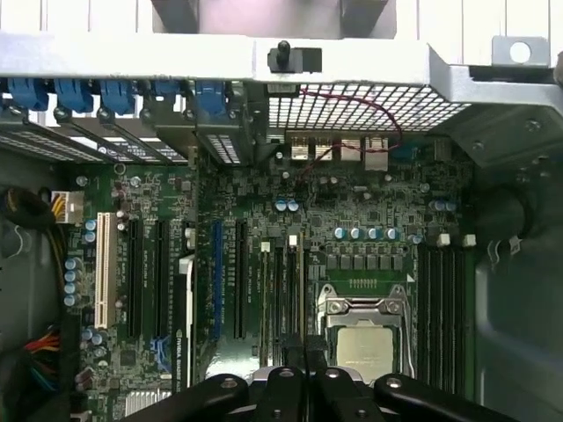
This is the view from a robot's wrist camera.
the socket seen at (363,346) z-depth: 26.6 cm
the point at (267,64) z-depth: 12.6 cm
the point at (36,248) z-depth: 24.4 cm
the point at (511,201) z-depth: 23.7 cm
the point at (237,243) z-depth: 26.4 cm
